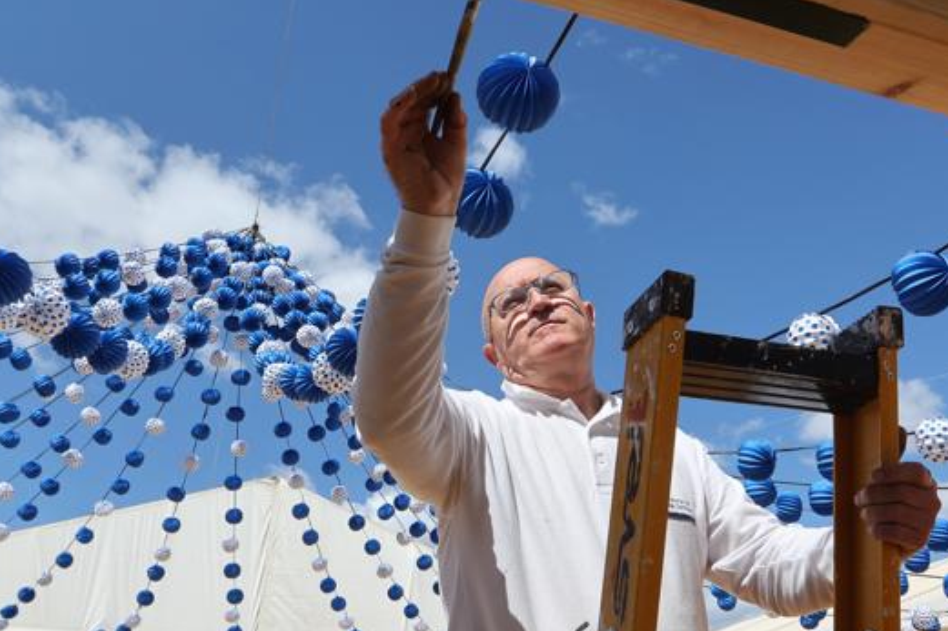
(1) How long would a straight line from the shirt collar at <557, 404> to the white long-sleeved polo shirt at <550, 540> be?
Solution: The direct distance between the shirt collar at <557, 404> and the white long-sleeved polo shirt at <550, 540> works out to 34 centimeters.
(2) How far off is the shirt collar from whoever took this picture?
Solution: The depth of the shirt collar is 176 centimeters.
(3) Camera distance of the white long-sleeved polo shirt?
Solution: Looking through the camera, the white long-sleeved polo shirt is about 150 centimeters away.
